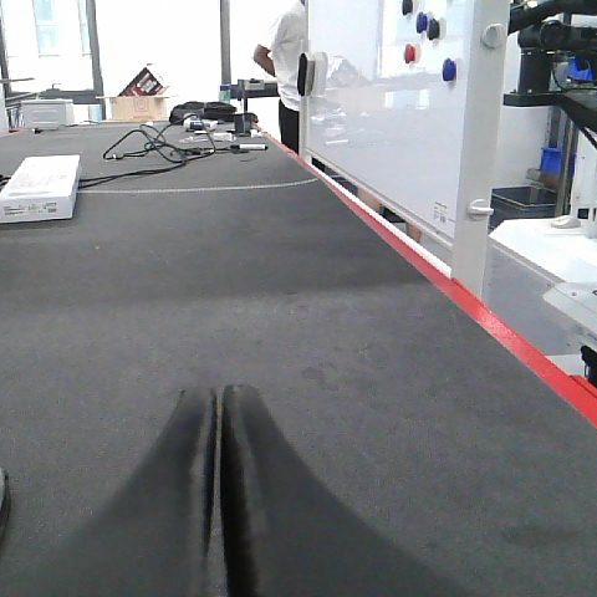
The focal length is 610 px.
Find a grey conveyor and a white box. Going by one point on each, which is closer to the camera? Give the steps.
Grey conveyor: at (31, 348), depth ≈ 62.9 cm
White box: at (41, 189), depth ≈ 122.4 cm
Depths: 62.9 < 122.4
Closer: grey conveyor
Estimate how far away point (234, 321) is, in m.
0.68
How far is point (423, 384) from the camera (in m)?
0.53
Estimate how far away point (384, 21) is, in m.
1.09
